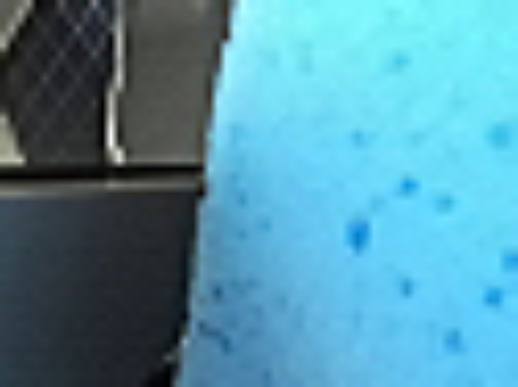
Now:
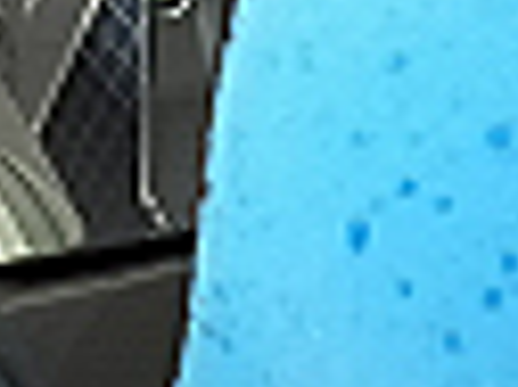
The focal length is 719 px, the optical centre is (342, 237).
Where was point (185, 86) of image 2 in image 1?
[171, 22]
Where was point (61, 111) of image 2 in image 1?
[18, 50]
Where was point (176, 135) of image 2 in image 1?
[153, 77]
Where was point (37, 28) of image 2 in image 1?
out of view
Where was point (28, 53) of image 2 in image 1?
out of view
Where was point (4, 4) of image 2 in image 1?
out of view
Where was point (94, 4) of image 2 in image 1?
out of view
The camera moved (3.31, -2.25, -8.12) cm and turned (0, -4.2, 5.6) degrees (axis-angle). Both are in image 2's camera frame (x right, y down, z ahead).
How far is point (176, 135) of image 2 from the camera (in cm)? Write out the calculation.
Match in image 1: (153, 77)
Lens distortion: small
Without the rotation = (153, 77) rotated by (0, 4.2, -5.6) degrees = (194, 96)
Shift in y = 96 - 135 = -39 px
Pixels from centre = 96 - 237 = -141 px
Depth = (focal length * move down - pixels from centre * move ahead) / shift = (719 * (-2.25) - (-141) * (-8.12)) / (-39) = (-1617.75 - 1144.92) / (-39) = -2762.67 / (-39) = 70.8 cm
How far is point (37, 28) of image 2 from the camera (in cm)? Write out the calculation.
Match in image 1: out of view, so can't triangulate
Depth by eye: about 108.2 cm
